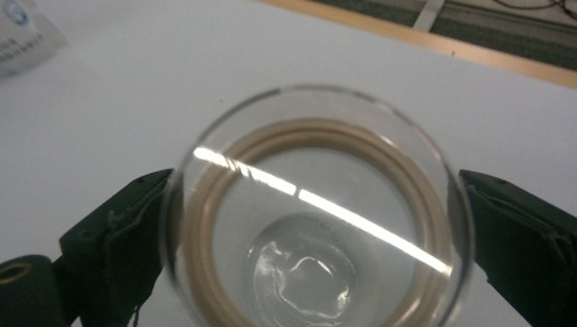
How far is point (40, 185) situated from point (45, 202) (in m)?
0.015

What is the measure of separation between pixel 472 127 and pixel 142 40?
29.6 centimetres

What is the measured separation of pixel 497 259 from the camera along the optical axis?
0.070 meters

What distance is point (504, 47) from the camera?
47.37 inches

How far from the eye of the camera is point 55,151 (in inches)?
8.64

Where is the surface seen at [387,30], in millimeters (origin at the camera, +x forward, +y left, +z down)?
(293, -99, -132)

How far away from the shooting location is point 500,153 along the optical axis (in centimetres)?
20.1

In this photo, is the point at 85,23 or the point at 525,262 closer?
the point at 525,262

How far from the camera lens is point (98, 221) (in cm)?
6.2

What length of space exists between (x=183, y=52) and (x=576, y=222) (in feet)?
0.930

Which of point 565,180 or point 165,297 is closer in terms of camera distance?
point 165,297

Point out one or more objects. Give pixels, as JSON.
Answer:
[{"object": "glass", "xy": [316, 210]}]

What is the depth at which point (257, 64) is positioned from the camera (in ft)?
0.842

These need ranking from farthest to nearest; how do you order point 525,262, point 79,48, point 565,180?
point 79,48 → point 565,180 → point 525,262

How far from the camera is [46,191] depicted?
203 millimetres

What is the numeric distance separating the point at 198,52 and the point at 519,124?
0.870ft

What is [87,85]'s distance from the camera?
25.3cm

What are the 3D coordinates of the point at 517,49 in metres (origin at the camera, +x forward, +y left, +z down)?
(1.192, -0.933, -0.460)
